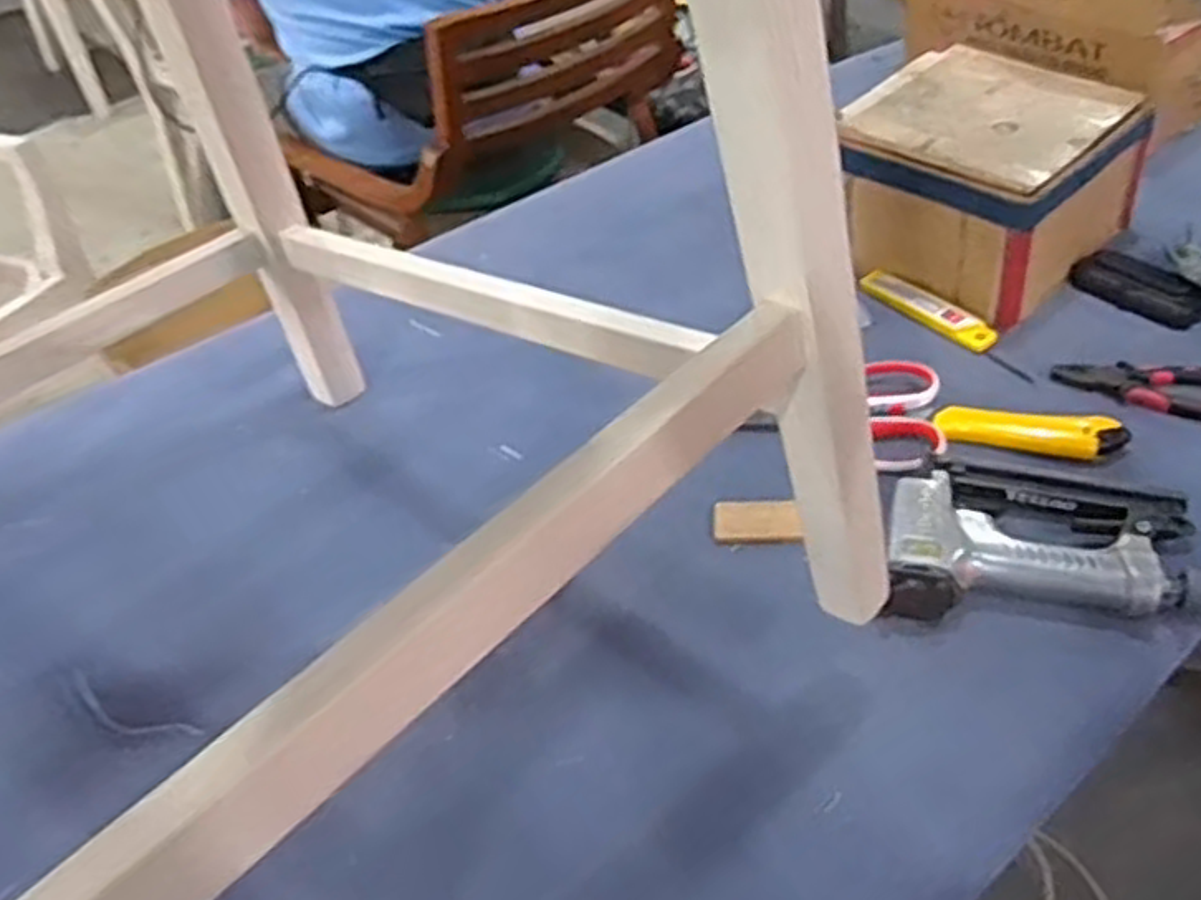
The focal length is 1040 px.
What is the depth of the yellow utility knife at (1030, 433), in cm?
75.7
